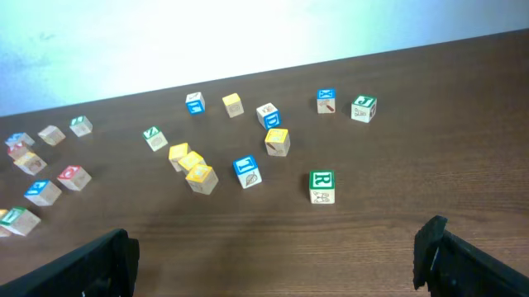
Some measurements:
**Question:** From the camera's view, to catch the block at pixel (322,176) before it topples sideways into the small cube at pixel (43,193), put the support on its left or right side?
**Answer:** Left

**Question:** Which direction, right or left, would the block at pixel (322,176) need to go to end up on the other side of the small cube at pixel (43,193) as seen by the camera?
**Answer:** Left

